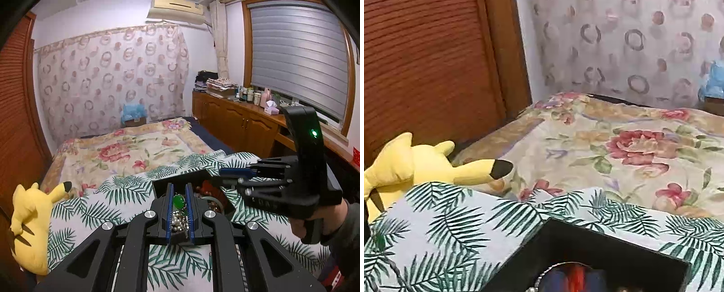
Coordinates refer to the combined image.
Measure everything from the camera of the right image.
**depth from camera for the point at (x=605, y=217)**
69.7 cm.

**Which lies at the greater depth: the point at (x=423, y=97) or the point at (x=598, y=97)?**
The point at (x=598, y=97).

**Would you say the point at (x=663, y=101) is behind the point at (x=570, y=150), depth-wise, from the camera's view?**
Yes.

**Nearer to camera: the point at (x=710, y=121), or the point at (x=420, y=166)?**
The point at (x=420, y=166).

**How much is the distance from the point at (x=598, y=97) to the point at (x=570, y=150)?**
51.7 cm.

